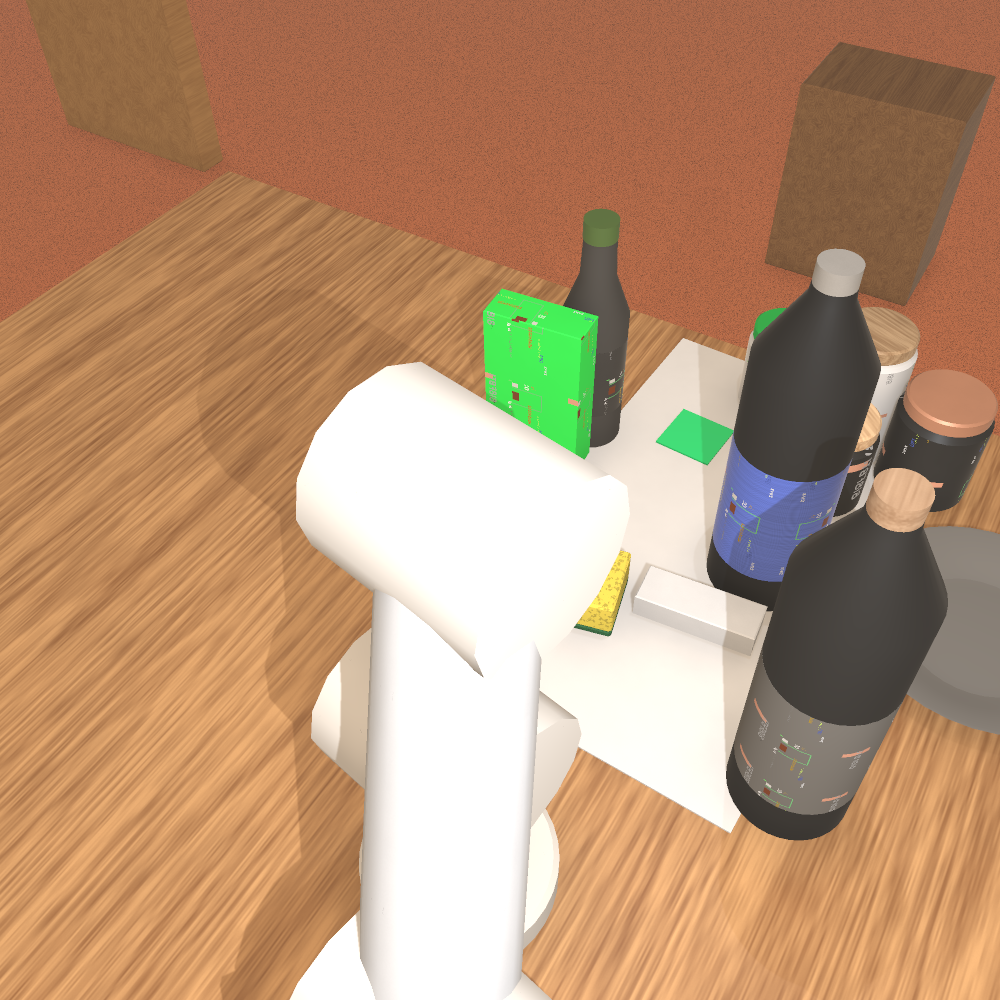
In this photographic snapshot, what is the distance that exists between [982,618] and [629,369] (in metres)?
0.41

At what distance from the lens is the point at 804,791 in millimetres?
664

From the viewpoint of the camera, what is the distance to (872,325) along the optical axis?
0.88 m

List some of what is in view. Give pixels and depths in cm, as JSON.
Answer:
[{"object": "bottle", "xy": [794, 430], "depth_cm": 70.2}, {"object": "jar", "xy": [940, 432], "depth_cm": 85.0}]

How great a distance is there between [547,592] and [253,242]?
92.8cm

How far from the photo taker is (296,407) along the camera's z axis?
40.61 inches

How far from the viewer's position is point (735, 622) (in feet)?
2.67

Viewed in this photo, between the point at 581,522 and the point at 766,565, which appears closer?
the point at 581,522

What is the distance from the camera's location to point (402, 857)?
44.5 centimetres

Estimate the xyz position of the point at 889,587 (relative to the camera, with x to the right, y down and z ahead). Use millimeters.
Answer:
(202, 45, 532)

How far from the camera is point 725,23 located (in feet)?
12.30

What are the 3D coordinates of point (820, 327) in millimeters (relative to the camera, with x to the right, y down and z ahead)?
(207, -112, 664)

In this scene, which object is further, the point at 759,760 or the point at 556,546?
the point at 759,760

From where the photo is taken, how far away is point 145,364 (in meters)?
1.08

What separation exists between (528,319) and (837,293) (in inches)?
11.12

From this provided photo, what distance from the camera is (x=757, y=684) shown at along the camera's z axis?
64.7cm

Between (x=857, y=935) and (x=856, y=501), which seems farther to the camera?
(x=856, y=501)

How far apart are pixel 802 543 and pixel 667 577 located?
26.2cm
